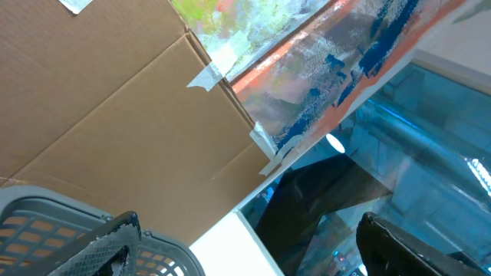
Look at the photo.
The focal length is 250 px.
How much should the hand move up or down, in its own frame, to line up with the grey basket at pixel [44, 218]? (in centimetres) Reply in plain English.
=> The up/down offset of the grey basket at pixel [44, 218] from the tool axis, in the end effector's frame, is 19.2 cm down.
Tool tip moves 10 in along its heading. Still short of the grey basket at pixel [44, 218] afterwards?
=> no
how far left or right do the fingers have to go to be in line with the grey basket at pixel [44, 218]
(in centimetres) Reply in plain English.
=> Seen from the wrist camera, the grey basket at pixel [44, 218] is offset from the fingertips by 29.5 cm to the left.
